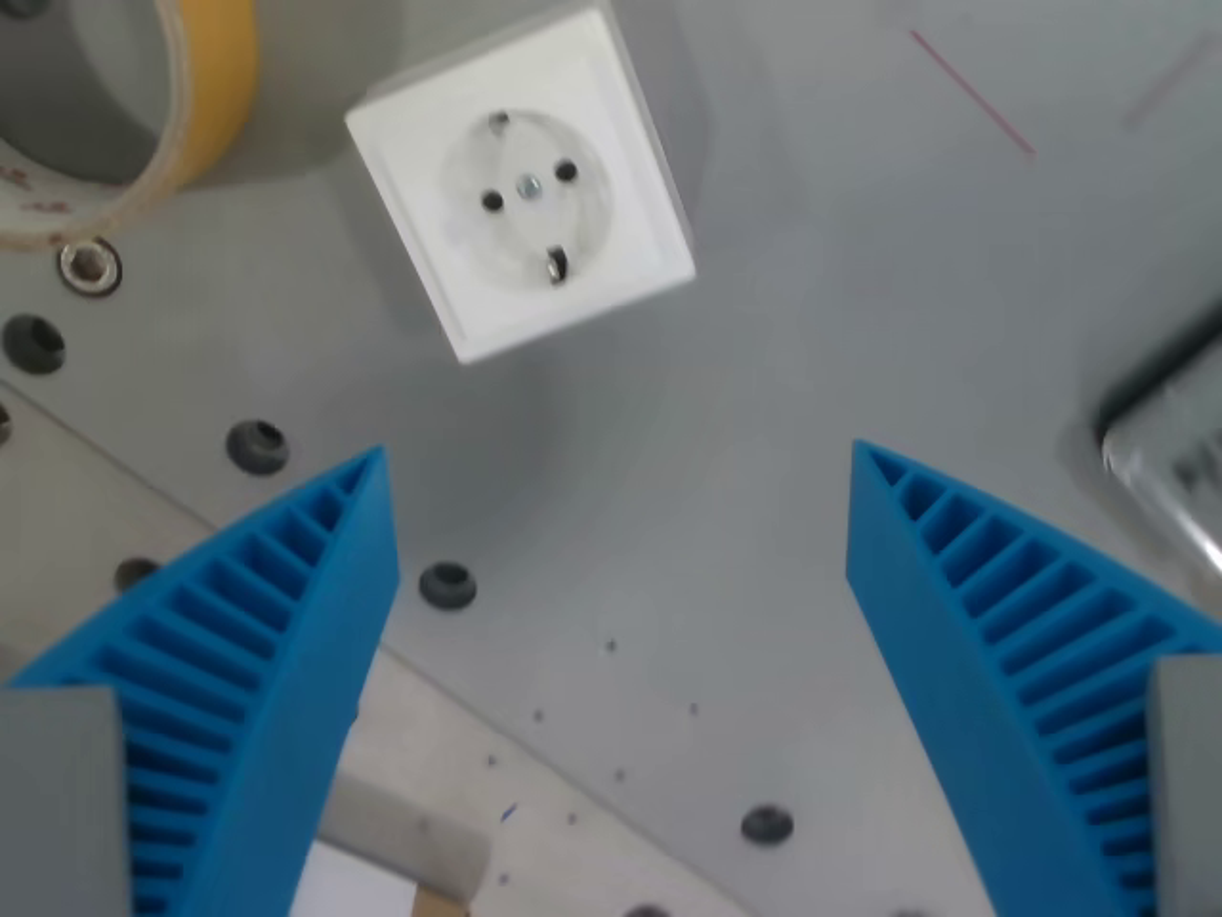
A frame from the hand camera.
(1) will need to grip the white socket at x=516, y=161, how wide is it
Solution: Approx. 62 mm
